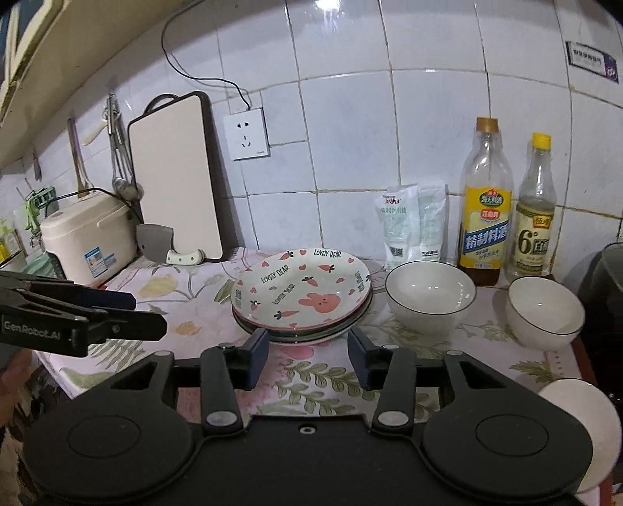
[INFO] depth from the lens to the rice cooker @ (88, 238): 548 millimetres
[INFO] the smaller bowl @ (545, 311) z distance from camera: 298 millimetres
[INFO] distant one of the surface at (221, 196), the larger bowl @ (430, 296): The surface at (221, 196)
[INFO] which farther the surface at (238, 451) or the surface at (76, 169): The surface at (76, 169)
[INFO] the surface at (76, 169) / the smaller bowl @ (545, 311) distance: 1275 millimetres
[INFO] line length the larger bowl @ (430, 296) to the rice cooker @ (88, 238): 731 millimetres
